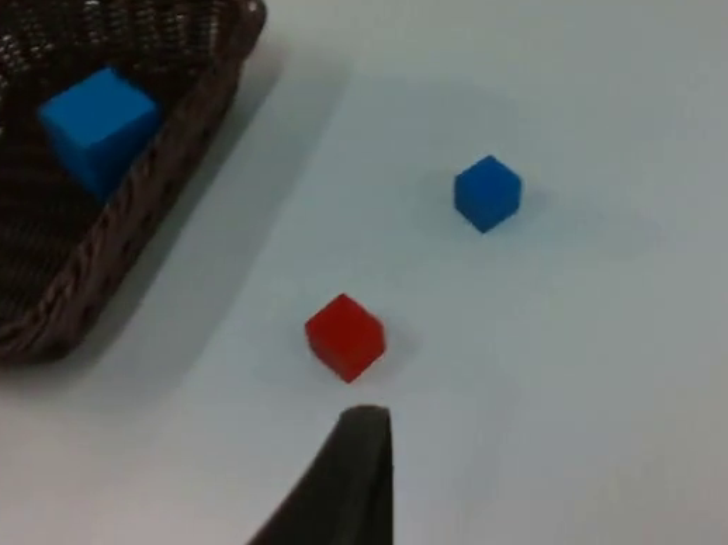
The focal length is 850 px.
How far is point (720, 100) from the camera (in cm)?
57.4
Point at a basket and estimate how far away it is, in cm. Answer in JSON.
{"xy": [191, 145], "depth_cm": 51.9}
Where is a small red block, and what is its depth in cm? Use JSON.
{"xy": [346, 335], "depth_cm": 43.6}
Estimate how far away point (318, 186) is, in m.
0.544
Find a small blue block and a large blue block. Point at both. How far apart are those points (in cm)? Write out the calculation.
Small blue block: at (486, 193), depth ≈ 49.4 cm
Large blue block: at (101, 129), depth ≈ 49.1 cm
Gap in the image plane ≈ 22.3 cm
Depth gap = 49.4 − 49.1 = 0.3 cm
Straight-line distance = √(gap in the image plane² + depth gap²) = √(22.3² + 0.3²) = 22.3 cm
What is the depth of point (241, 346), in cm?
46.8
